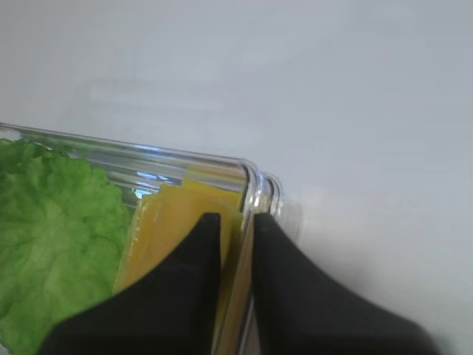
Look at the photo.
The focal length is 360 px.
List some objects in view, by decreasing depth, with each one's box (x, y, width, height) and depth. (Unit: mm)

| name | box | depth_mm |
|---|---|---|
| green lettuce leaf | [0, 140, 130, 215] | 225 |
| clear plastic container | [0, 124, 287, 231] | 212 |
| yellow cheese slice | [115, 180, 127, 152] | 188 |

